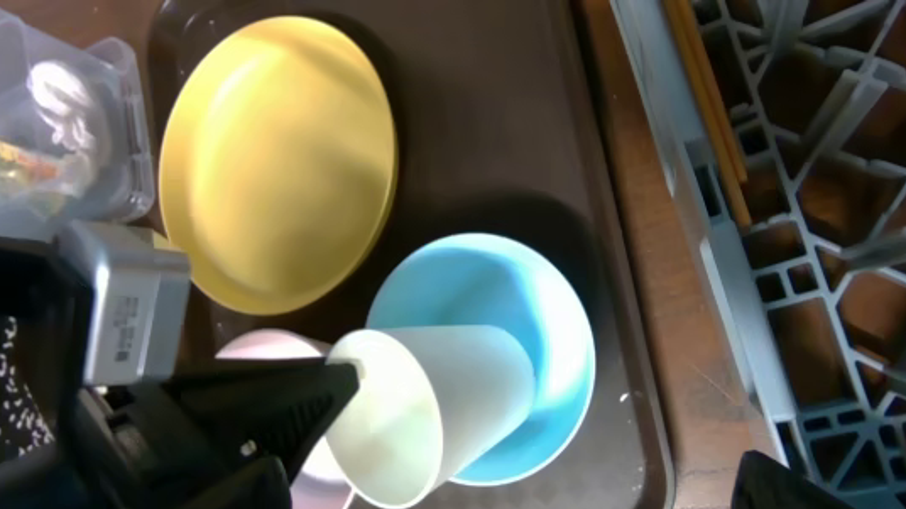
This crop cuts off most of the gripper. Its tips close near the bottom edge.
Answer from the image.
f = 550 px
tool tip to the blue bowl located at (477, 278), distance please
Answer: 21cm
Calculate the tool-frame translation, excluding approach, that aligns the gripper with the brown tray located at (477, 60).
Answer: 1cm to the left and 7cm up
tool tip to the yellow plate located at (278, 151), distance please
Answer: 33cm
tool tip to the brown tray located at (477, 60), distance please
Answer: 28cm
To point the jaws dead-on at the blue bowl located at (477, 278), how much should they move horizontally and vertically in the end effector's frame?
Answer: 1cm to the left and 4cm down
